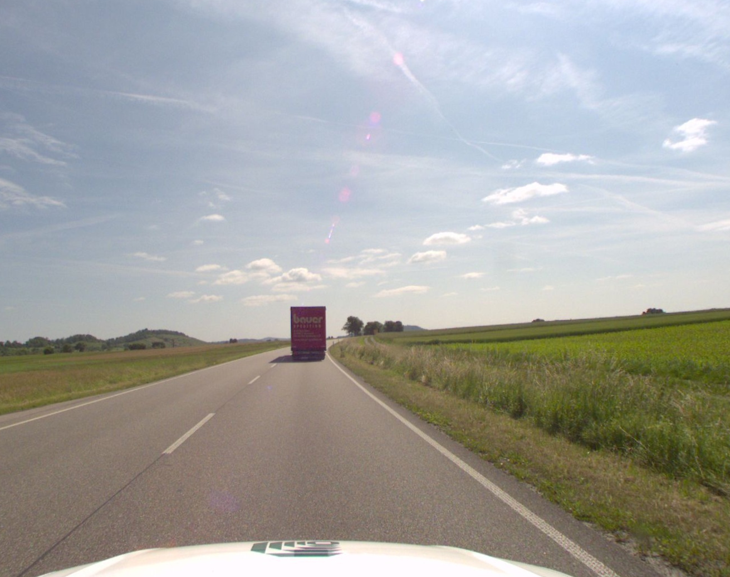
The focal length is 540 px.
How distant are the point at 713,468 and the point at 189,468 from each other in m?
5.74

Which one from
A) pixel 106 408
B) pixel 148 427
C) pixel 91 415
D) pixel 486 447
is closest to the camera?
pixel 486 447

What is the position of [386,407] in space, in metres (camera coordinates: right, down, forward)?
(0.41, 2.62, 12.04)

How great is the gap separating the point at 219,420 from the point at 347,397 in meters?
4.70

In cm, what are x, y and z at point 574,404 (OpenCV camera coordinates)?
(321, 182, 893)

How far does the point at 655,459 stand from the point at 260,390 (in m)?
11.1

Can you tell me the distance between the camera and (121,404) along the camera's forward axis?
42.3ft

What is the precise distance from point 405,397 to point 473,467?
701 centimetres

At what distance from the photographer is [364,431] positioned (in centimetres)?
886

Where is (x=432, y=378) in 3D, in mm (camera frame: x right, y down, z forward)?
(2152, 3007, 18432)

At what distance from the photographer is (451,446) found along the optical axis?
24.8 feet

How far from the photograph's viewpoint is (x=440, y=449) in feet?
24.3

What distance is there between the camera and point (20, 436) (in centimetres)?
830

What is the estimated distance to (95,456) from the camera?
6638 millimetres

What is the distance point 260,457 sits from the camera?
6686 millimetres

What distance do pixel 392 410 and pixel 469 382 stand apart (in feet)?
12.6

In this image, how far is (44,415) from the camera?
10951 mm

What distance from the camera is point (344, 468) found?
6.16m

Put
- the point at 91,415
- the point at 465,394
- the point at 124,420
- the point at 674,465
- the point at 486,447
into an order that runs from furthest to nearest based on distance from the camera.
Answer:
the point at 465,394 → the point at 91,415 → the point at 124,420 → the point at 486,447 → the point at 674,465

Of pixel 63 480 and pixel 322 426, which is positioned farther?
pixel 322 426

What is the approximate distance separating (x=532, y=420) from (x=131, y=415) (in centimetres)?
789

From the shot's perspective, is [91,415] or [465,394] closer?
[91,415]

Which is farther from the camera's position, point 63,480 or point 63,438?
point 63,438
